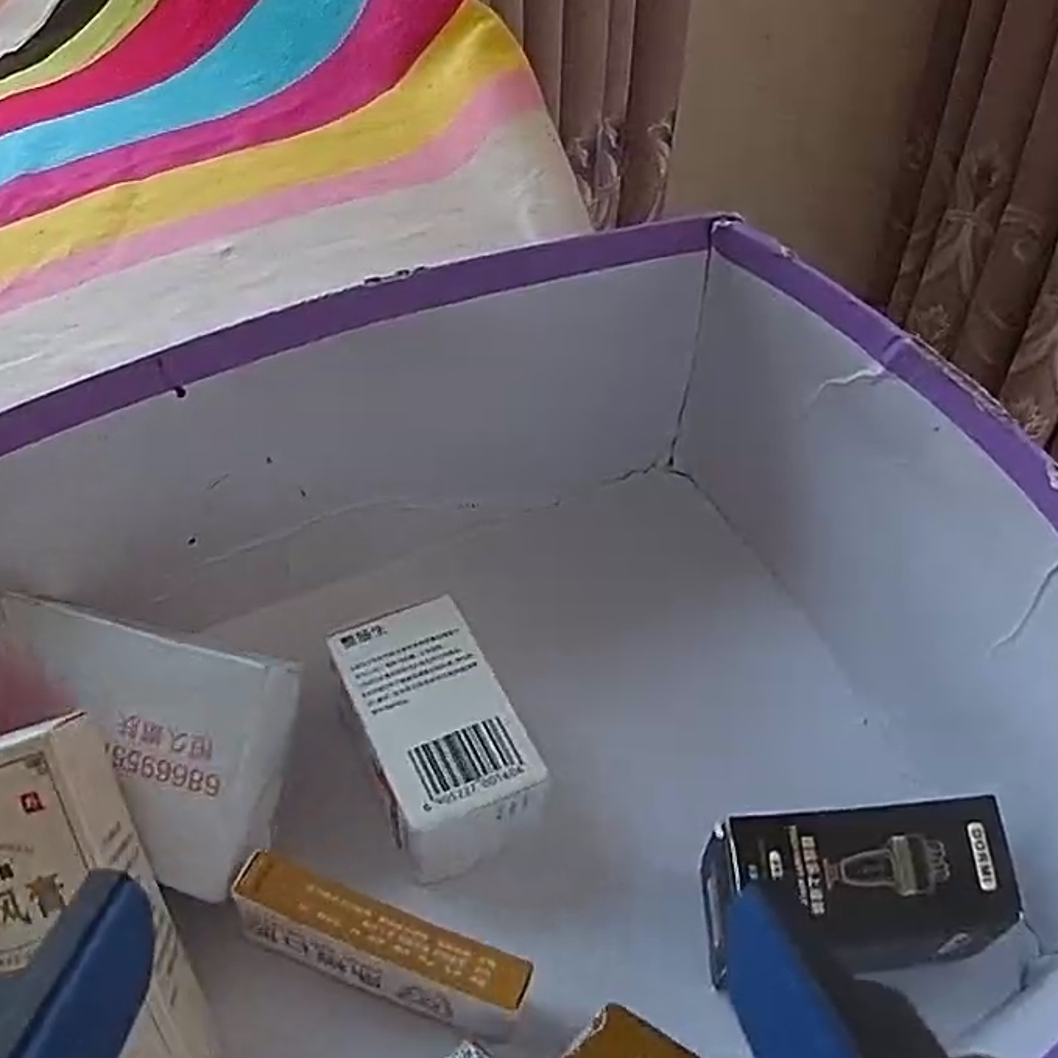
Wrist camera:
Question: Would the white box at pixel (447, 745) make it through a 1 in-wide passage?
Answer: No

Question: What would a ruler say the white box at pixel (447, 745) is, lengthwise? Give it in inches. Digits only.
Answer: 2.9

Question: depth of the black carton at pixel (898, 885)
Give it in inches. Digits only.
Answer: 8.8

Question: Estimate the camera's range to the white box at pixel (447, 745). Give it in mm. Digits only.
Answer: 253

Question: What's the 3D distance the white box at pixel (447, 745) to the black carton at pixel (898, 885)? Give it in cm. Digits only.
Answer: 12.7

